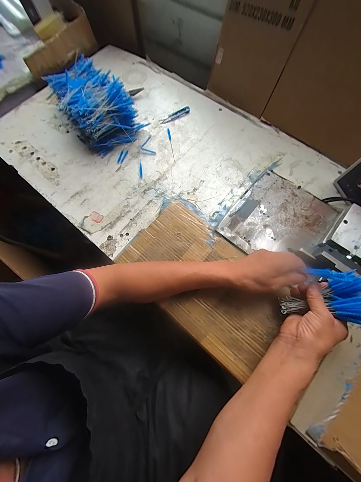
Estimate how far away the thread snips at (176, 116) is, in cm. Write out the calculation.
Edge pixels: (159, 123), (189, 108)
Actual size parallel to the image plane ≈ 10.5 cm
Size in the image = sqrt((189 - 159)^2 + (123 - 108)^2) = 34 px
Focal length ≈ 180 px
Distance from the camera = focal length * actual size / size in the image = 180 * 10.5 / 34 = 55.6 cm
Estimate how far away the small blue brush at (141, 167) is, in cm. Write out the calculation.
Edge pixels: (140, 157), (141, 179)
Actual size parallel to the image plane ≈ 6.2 cm
Size in the image = sqrt((141 - 140)^2 + (179 - 157)^2) = 22 px
Distance from the camera = focal length * actual size / size in the image = 180 * 6.2 / 22 = 50.7 cm
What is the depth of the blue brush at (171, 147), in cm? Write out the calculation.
Edge pixels: (167, 128), (174, 161)
Actual size parallel to the image plane ≈ 10.1 cm
Size in the image = sqrt((174 - 167)^2 + (161 - 128)^2) = 34 px
Distance from the camera = focal length * actual size / size in the image = 180 * 10.1 / 34 = 53.5 cm
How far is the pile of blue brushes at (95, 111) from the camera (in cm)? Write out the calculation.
Edge pixels: (78, 57), (129, 143)
Actual size parallel to the image plane ≈ 29.2 cm
Size in the image = sqrt((129 - 78)^2 + (143 - 57)^2) = 100 px
Distance from the camera = focal length * actual size / size in the image = 180 * 29.2 / 100 = 52.6 cm
